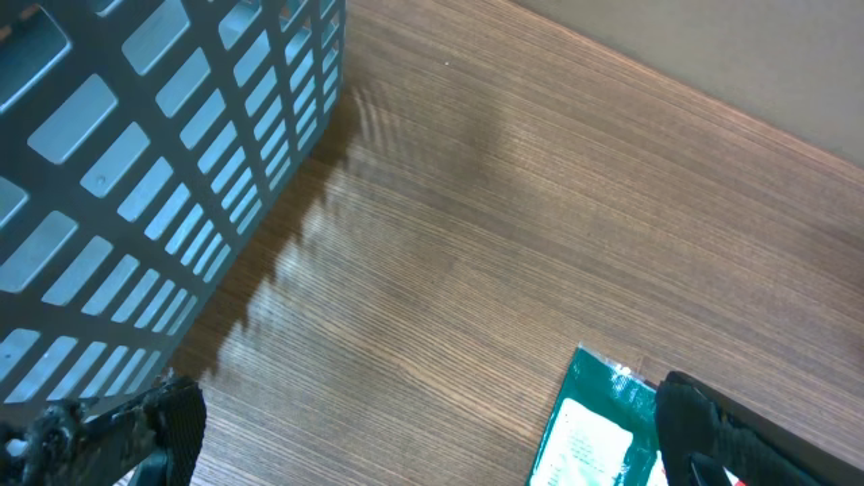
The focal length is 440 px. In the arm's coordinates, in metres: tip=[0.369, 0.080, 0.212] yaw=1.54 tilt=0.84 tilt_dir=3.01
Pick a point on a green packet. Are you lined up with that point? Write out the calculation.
Green packet: at (598, 444)
Going straight down, the gripper lands at: (395, 410)
Error right in the picture ≈ 0.141 m
Error up in the picture ≈ -0.022 m
Picture right, in the arm's axes = (cos(yaw), sin(yaw)) = (cos(1.54), sin(1.54)) = (0.031, 1.000)
Picture up, in the arm's axes = (-sin(yaw), cos(yaw)) = (-1.000, 0.031)
Move = error right * picture right + error up * picture up = 0.141 * (0.031, 1.000) + (-0.022) * (-1.000, 0.031) = (0.026, 0.140) m
New position = tip + move = (0.369, 0.080) + (0.026, 0.140) = (0.395, 0.220) m
Distance to move = sqrt(0.026^2 + 0.140^2) = 0.142 m
Lined up (within 0.02 m)? 0.142 >= 0.02, so no
